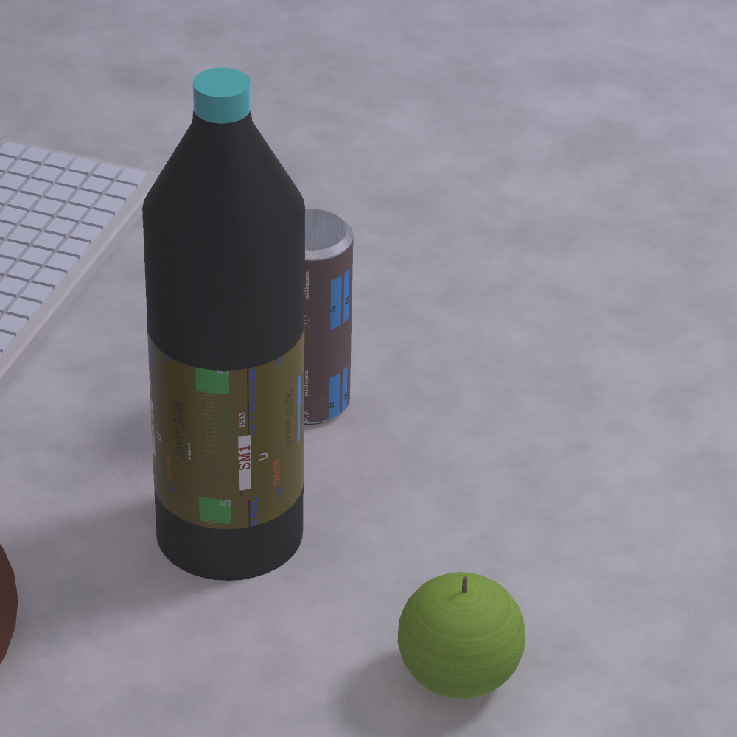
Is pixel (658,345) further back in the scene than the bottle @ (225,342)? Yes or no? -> yes
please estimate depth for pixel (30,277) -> 1.63 m
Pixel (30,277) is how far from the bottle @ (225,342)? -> 0.35 m
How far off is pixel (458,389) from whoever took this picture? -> 1.57 m
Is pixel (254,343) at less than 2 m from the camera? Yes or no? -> yes
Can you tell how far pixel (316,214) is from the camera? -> 1.49 m
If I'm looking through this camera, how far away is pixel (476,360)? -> 1.60 m
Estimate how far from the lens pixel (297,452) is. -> 1.40 m
